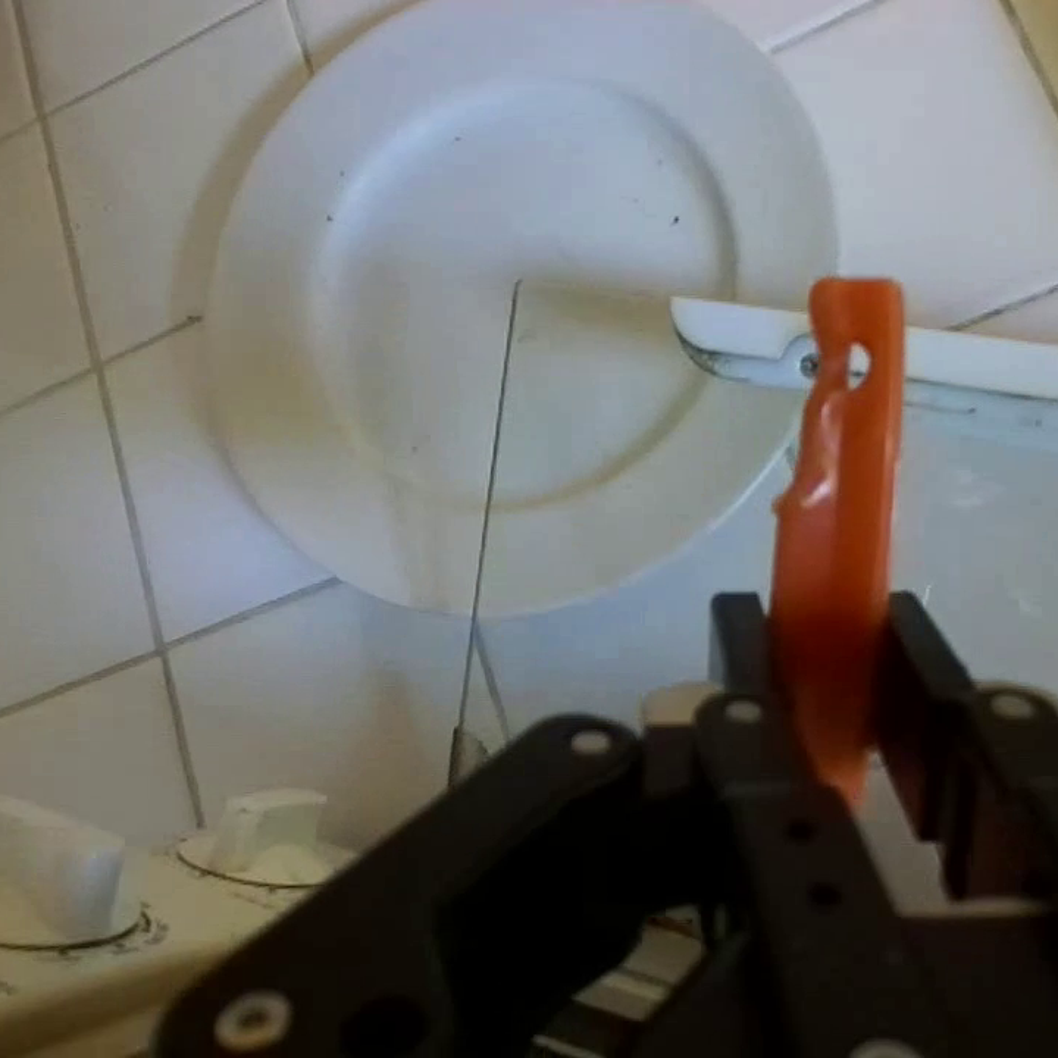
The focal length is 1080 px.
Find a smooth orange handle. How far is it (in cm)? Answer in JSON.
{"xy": [836, 509], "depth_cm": 16.1}
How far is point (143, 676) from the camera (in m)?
0.37
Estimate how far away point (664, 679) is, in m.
0.33
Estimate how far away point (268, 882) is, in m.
0.27
